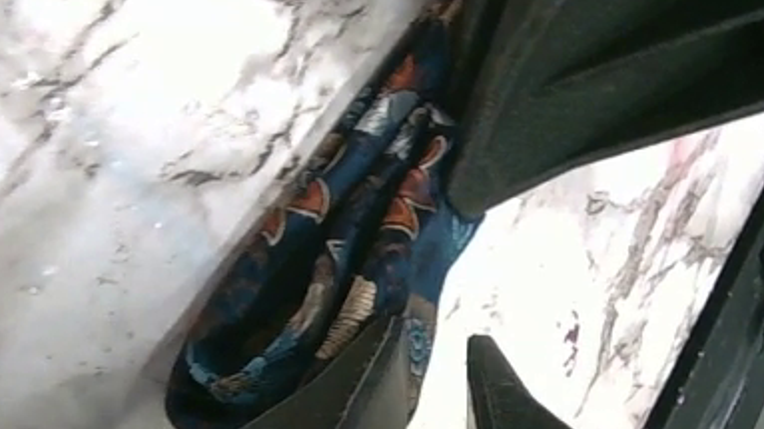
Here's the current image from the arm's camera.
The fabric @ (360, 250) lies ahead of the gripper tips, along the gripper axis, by 2.4 centimetres.
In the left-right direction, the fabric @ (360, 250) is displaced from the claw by 1.4 centimetres to the left.
